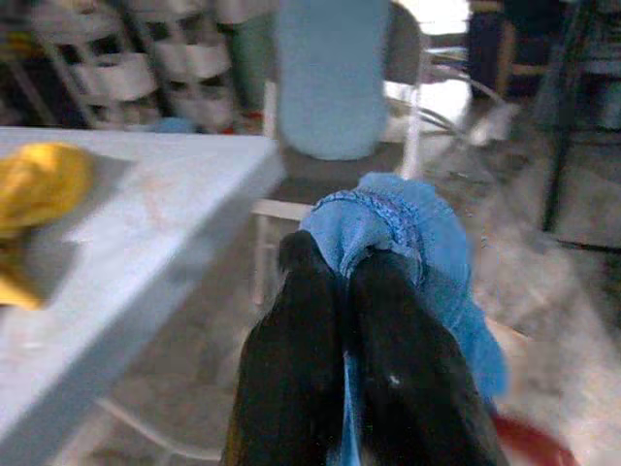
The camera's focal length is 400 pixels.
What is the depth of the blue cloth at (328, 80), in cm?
95.4
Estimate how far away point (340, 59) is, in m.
0.88
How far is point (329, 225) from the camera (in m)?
0.09
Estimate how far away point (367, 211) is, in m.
0.10
